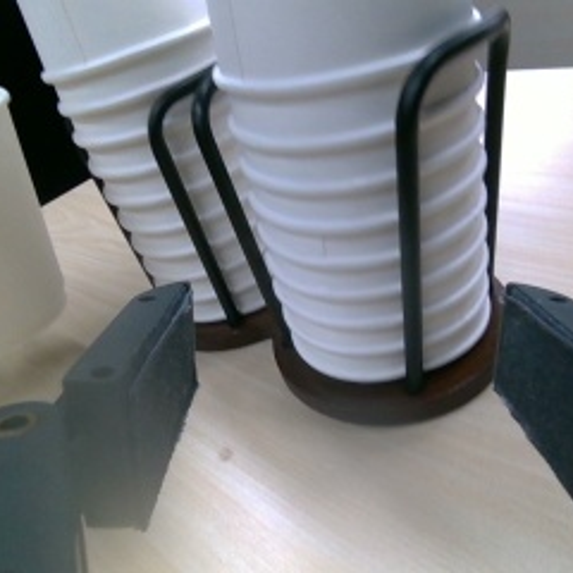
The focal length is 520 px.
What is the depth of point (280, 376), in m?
0.242
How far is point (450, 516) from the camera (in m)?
0.169
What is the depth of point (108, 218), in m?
0.453
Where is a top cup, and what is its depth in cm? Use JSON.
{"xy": [287, 39], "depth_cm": 13.5}
